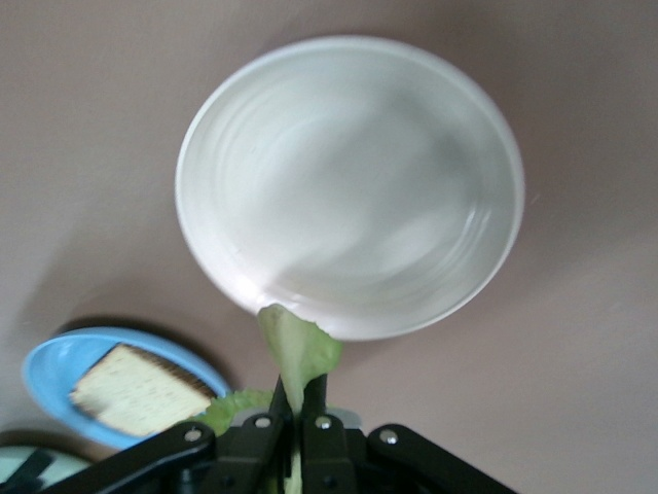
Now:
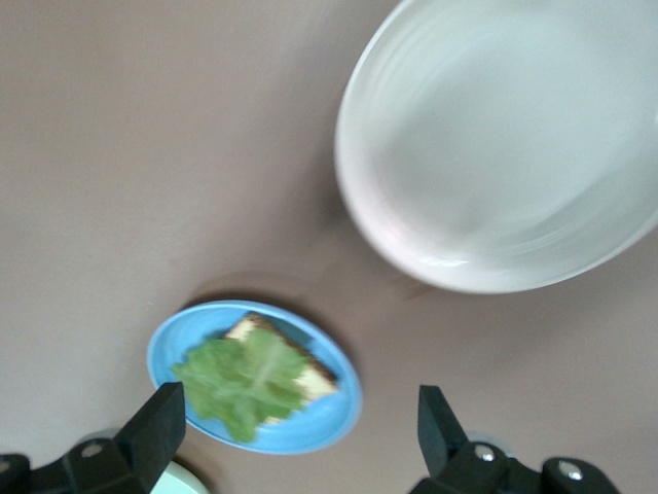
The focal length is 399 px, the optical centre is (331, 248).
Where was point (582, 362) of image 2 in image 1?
[437, 389]
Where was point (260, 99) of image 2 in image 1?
[104, 148]
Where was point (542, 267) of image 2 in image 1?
[388, 317]
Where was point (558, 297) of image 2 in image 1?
[411, 338]
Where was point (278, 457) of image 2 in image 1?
hidden
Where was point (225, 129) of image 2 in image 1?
[73, 172]
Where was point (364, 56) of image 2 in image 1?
[191, 129]
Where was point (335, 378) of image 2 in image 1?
[215, 395]
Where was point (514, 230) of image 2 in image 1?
[364, 283]
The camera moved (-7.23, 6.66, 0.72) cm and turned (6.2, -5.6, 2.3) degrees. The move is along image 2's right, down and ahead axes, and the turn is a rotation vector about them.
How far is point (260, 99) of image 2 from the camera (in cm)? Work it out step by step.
In image 1: (104, 148)
Lens distortion: small
With the camera's turn undone = (104, 148) rotated by (-6.2, 5.6, -2.3) degrees = (154, 204)
Shift in x = 154 − 260 = -106 px
Pixels from centre = 154 − 331 = -177 px
Depth = (focal length × move right − pixels from centre × move ahead) / shift = (399 × (-7.23) − (-177) × 0.72) / (-106) = (-2884.77 − (-127.44)) / (-106) = -2757.33 / (-106) = 26.0 cm
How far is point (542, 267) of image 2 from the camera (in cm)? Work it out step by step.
In image 1: (388, 317)
Lens distortion: small
With the camera's turn undone = (388, 317) rotated by (-6.2, 5.6, -2.3) degrees = (434, 361)
Shift in x = 434 − 542 = -108 px
Pixels from centre = 434 − 331 = 103 px
Depth = (focal length × move right − pixels from centre × move ahead) / shift = (399 × (-7.23) − 103 × 0.72) / (-108) = (-2884.77 − 74.16) / (-108) = -2958.93 / (-108) = 27.4 cm
